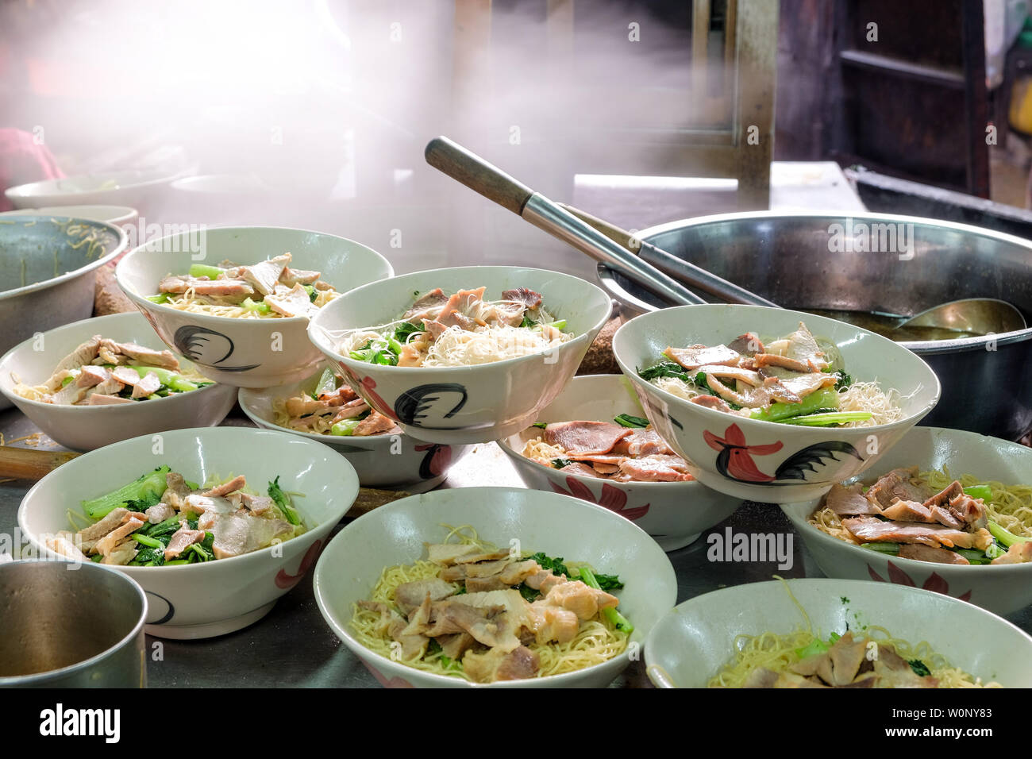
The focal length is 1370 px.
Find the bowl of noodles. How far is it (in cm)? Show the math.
Location: (453, 580)
Edge pixels: (313, 587), (676, 593)
Apparent span = √((676 − 313)² + (593 − 587)²) = 363 px
Real span ≈ 16.7 cm
Distance from the camera = focal length × real span / apparent span = 1370 × 16.7 / 363 = 63.0 cm
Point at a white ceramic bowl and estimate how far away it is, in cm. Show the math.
Location: (499, 528)
Edge pixels: (317, 565), (670, 565)
Apparent span = 670 − 317 = 353 px
Real span ≈ 16.9 cm
Distance from the camera = focal length × real span / apparent span = 1370 × 16.9 / 353 = 65.6 cm
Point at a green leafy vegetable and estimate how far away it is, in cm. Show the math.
Location: (128, 494)
Edge pixels: (86, 514), (171, 470)
Apparent span = √((171 − 86)² + (514 − 470)²) = 96 px
Real span ≈ 4.8 cm
Distance from the camera = focal length × real span / apparent span = 1370 × 4.8 / 96 = 68.5 cm
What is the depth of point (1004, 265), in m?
0.830
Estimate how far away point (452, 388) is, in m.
0.650
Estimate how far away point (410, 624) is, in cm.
61.2
